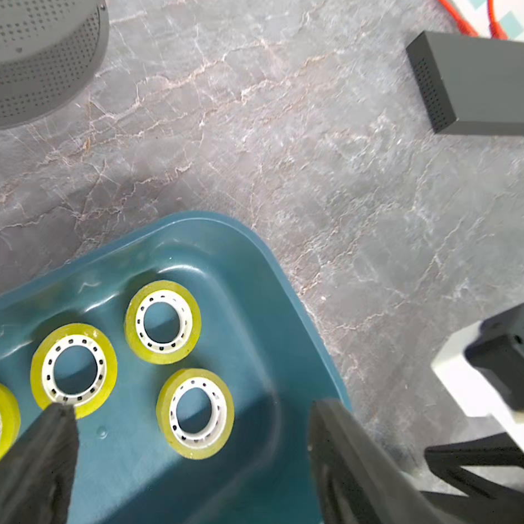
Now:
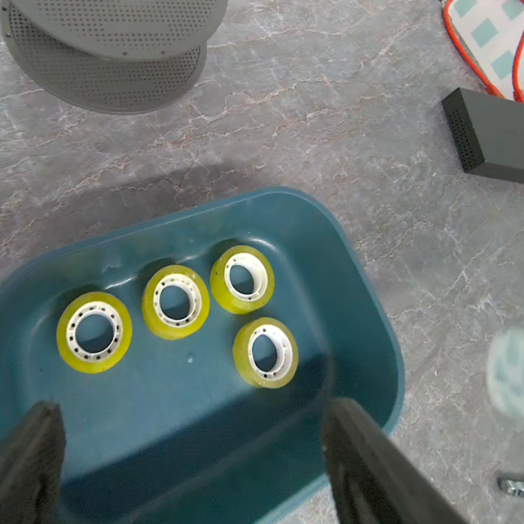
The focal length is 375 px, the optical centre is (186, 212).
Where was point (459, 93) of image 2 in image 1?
[424, 39]
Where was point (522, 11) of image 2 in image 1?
out of view
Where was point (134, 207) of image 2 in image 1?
[22, 249]
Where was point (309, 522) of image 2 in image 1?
out of view
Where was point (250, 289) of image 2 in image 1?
[172, 332]
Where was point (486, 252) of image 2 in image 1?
[461, 228]
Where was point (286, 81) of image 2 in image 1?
[213, 52]
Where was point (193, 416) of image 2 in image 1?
[109, 505]
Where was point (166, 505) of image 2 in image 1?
out of view
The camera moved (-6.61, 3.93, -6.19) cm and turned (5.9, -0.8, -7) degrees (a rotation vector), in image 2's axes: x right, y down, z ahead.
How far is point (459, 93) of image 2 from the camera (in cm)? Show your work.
In image 1: (424, 39)
Lens distortion: small, but non-square pixels can throw off triangulation
Depth by eye: about 45.6 cm
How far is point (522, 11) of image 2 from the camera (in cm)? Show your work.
In image 1: out of view, so can't triangulate
Depth by eye: about 54.1 cm
